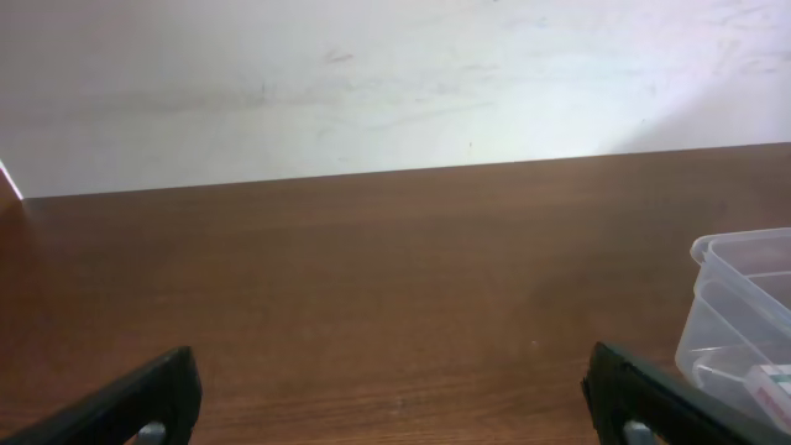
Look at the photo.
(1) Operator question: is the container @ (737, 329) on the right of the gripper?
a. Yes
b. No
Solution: a
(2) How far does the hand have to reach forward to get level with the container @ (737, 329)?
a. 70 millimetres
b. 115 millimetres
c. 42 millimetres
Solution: b
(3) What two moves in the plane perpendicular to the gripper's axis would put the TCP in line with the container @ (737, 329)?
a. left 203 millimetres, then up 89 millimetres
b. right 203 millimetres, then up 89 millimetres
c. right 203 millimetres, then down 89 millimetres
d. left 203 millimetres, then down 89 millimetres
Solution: c
